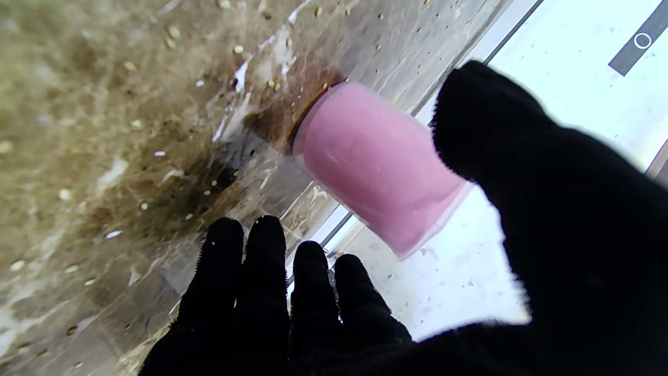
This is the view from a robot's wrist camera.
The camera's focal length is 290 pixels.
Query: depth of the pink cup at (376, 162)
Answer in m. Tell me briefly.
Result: About 0.131 m from the camera.
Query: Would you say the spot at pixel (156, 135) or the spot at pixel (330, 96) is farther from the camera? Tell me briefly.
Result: The spot at pixel (330, 96), I'd say.
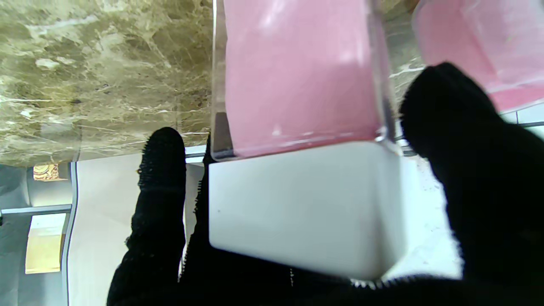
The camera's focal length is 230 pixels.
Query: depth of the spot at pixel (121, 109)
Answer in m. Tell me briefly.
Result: About 0.258 m from the camera.
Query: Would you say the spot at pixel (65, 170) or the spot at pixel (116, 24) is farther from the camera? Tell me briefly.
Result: The spot at pixel (65, 170), I'd say.
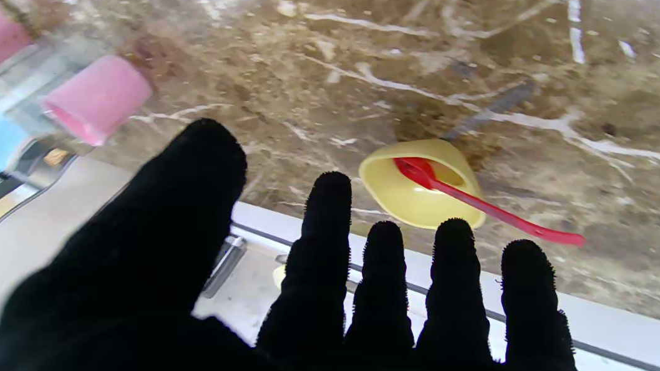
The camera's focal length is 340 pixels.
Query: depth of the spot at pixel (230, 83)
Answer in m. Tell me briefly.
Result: About 0.321 m from the camera.
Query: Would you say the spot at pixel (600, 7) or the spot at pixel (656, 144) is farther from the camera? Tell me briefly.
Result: The spot at pixel (656, 144), I'd say.
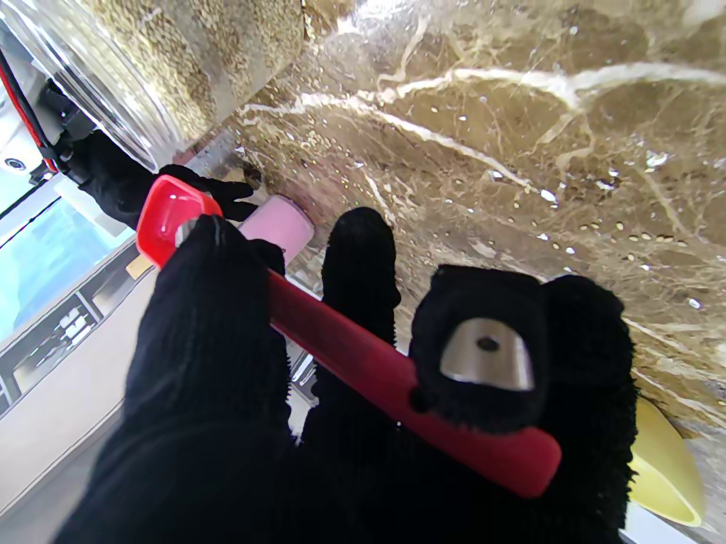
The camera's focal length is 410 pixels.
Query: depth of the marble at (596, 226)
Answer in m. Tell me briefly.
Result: About 0.168 m from the camera.
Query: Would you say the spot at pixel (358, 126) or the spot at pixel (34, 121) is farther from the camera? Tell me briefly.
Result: The spot at pixel (34, 121), I'd say.
